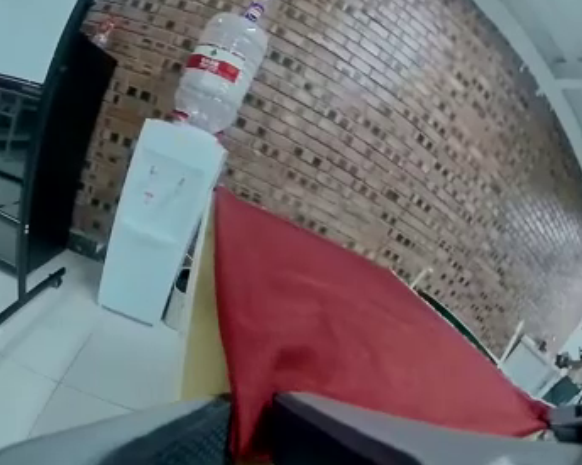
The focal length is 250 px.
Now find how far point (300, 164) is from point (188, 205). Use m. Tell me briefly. Roughly 0.65 m.
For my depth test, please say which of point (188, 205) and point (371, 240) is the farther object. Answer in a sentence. Point (371, 240) is deeper.
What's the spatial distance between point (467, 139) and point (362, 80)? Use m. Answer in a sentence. It's about 0.78 m.
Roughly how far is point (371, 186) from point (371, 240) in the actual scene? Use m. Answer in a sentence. I'd say 0.32 m.
